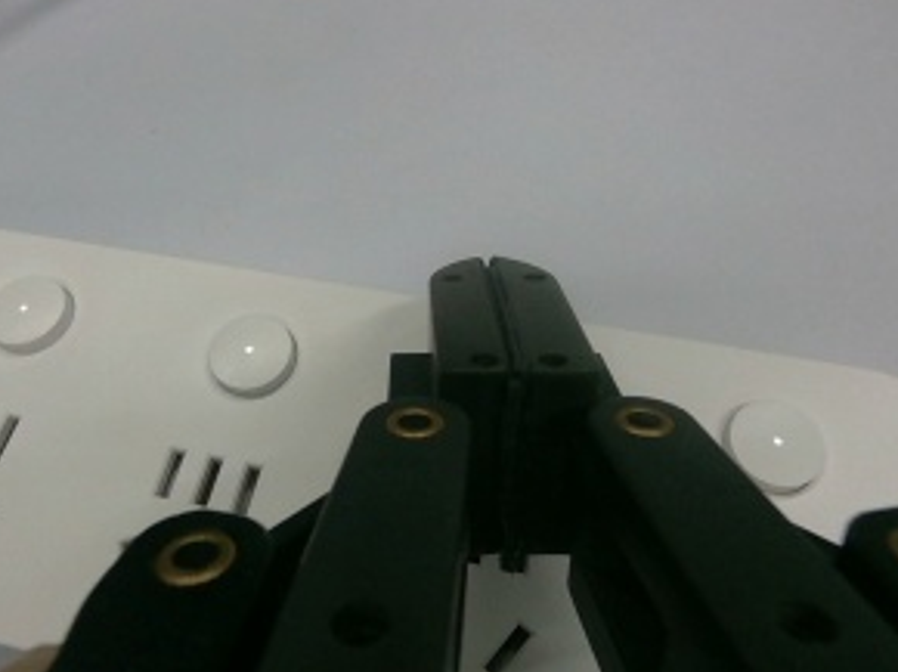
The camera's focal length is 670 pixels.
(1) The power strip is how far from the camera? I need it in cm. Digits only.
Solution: 11
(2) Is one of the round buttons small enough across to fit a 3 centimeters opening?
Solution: Yes
